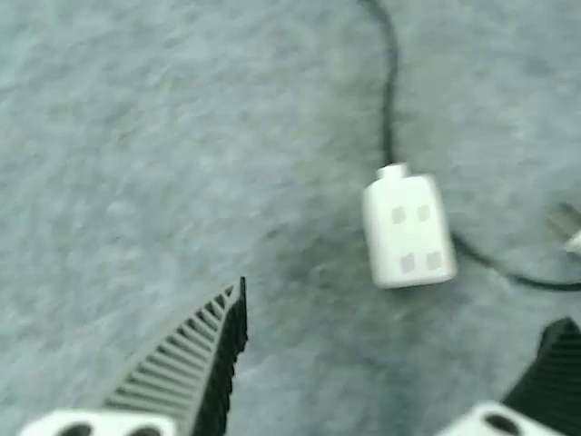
depth from camera for the white corded outlet socket @ x=409, y=228
Roughly is fine. Answer in a sentence. Along the camera's viewing axis, the white corded outlet socket @ x=409, y=228 is 18 cm out.
depth from camera for the spot at x=454, y=154
Roughly is fine. Answer in a sentence. Along the camera's viewing axis, the spot at x=454, y=154 is 21 cm out.
depth from camera for the spot at x=253, y=403
Roughly is fine. Answer in a sentence. Along the camera's viewing axis, the spot at x=253, y=403 is 18 cm out.
depth from camera for the spot at x=65, y=278
Roughly is fine. Answer in a sentence. Along the camera's viewing axis, the spot at x=65, y=278 is 18 cm out.
depth from camera for the spot at x=23, y=412
Roughly is fine. Answer in a sentence. Along the camera's viewing axis, the spot at x=23, y=412 is 17 cm out.
depth from camera for the spot at x=568, y=325
Roughly is fine. Answer in a sentence. Along the camera's viewing axis, the spot at x=568, y=325 is 10 cm out.
i need the depth for the spot at x=387, y=160
Roughly is fine. Answer in a sentence. The spot at x=387, y=160 appears at a camera distance of 21 cm.
Calculate the distance from the spot at x=387, y=160 to the white corded outlet socket @ x=409, y=228. Roughly is fine. Answer in a sentence. distance from the spot at x=387, y=160 to the white corded outlet socket @ x=409, y=228 is roughly 5 cm
